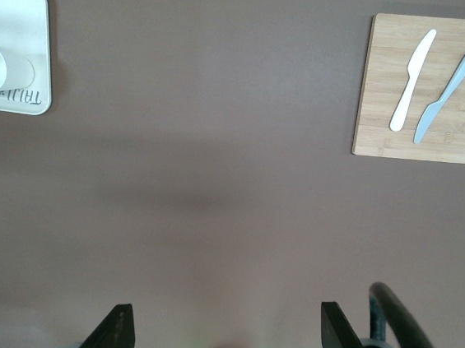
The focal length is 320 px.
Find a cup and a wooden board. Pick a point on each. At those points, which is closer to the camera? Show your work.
Cup: at (7, 71), depth: about 49.8 cm
Wooden board: at (461, 136), depth: about 57.6 cm
Comparison: 49.8 < 57.6
Answer: cup
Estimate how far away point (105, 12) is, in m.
0.542
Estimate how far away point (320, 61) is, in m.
0.557
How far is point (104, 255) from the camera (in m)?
0.663
